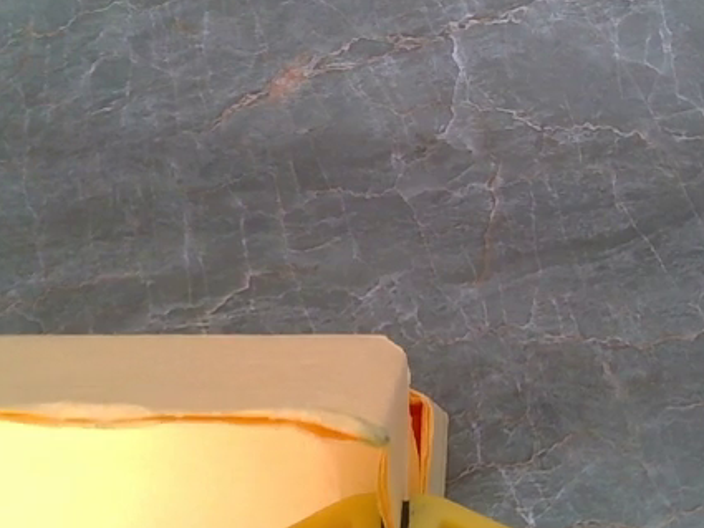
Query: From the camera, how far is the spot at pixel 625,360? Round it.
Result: It's 19 centimetres away.
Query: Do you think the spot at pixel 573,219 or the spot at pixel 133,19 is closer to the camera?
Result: I'd say the spot at pixel 573,219.
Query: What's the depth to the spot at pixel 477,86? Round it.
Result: I'd say 22 centimetres.
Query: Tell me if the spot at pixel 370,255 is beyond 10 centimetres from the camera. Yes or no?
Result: yes
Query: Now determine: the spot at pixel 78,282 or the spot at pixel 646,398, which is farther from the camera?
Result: Farther: the spot at pixel 78,282
